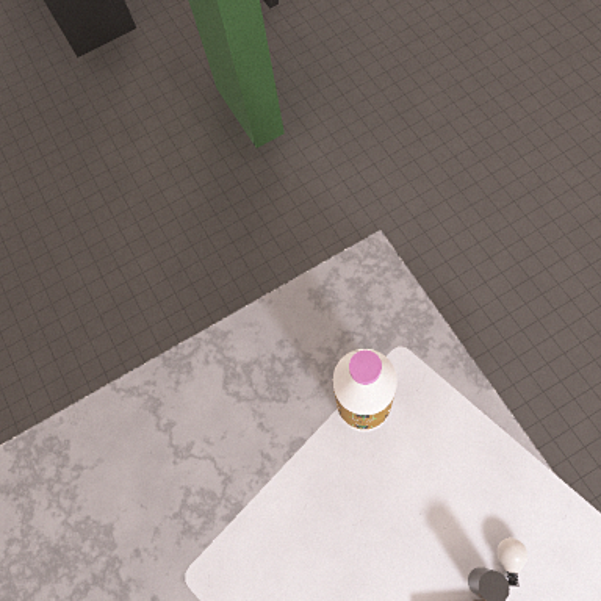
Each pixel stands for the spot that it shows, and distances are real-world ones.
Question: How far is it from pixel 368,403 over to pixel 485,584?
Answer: 21 cm.

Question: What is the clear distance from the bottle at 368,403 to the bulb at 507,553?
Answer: 18 cm.

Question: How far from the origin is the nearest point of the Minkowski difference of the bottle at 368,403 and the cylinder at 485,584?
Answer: 18 cm.

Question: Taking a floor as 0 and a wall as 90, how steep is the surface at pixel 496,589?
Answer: 0°.

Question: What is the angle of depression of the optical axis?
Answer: 69°.

